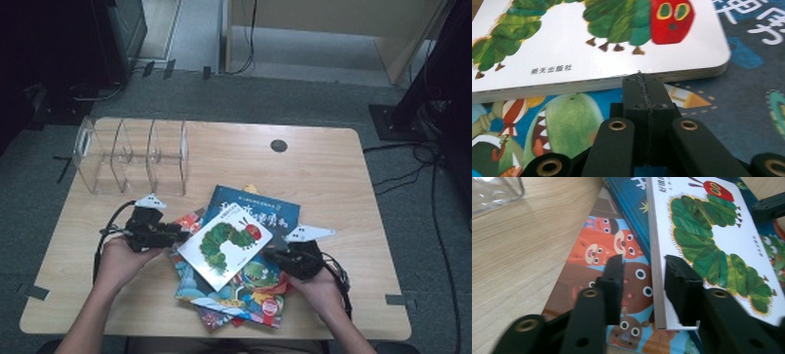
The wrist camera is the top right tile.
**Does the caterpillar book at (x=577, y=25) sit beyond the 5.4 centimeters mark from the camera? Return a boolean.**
true

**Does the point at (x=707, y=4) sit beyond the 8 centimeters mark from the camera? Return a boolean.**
true

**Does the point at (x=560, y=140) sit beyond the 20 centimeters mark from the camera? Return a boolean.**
false

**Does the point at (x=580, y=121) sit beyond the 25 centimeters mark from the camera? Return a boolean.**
false

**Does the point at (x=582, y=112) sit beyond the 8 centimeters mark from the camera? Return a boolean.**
true

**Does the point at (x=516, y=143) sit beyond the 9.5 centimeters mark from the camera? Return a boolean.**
true

